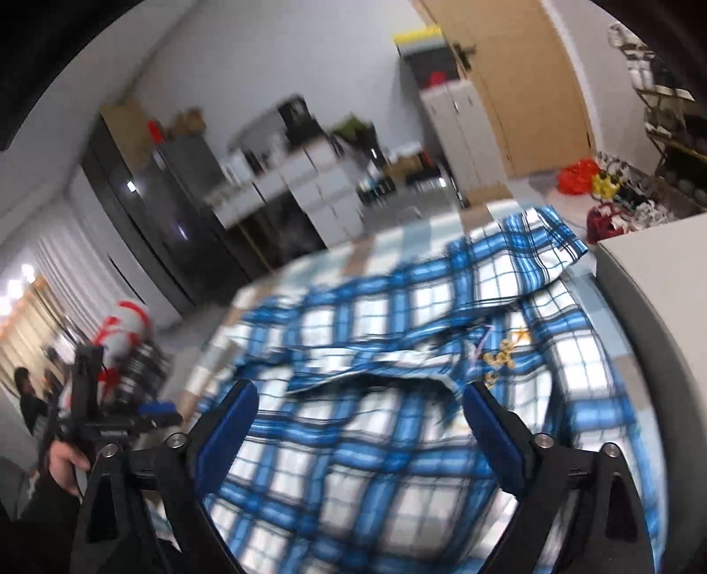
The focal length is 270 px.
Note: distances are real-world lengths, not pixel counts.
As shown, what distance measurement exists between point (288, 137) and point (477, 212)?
1251 millimetres

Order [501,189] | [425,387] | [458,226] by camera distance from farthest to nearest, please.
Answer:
[501,189]
[458,226]
[425,387]

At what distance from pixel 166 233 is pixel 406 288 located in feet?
6.86

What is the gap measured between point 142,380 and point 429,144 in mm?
1804

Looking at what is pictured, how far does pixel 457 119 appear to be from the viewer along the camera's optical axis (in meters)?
0.98

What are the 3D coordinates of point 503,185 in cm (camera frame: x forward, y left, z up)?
(112.4, -70.3, 59.5)

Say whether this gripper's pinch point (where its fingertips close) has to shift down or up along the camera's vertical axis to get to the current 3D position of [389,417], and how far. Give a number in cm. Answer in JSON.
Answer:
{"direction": "down", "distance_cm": 7.3}

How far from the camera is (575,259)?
0.23m

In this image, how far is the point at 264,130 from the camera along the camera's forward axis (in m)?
1.49

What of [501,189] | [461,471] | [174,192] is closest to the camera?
[461,471]

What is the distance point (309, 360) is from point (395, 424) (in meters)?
0.14

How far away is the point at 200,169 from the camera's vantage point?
1526 mm

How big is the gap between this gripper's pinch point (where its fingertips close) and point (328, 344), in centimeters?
24.1

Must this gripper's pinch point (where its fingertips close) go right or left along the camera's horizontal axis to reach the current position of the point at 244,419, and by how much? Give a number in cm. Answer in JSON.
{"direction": "left", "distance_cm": 4.5}

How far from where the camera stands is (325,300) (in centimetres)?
40.8

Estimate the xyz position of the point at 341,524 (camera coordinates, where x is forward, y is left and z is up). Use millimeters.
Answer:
(179, 17, -189)

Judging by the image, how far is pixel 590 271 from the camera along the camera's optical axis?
25.5cm

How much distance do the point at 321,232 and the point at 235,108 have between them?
1180 millimetres

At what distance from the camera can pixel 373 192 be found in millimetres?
1152

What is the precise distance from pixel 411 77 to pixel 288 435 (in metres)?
1.80

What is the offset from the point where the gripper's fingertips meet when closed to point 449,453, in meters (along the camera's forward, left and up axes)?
(0.067, -0.073, -0.088)

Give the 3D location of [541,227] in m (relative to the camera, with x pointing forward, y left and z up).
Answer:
(0.279, -0.226, 0.099)

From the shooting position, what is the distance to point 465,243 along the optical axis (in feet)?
1.08

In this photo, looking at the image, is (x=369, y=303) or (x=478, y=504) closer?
(x=478, y=504)

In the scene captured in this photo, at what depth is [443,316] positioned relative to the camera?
29.2 cm

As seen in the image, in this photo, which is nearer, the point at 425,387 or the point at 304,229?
the point at 425,387

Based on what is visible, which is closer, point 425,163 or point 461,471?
point 461,471
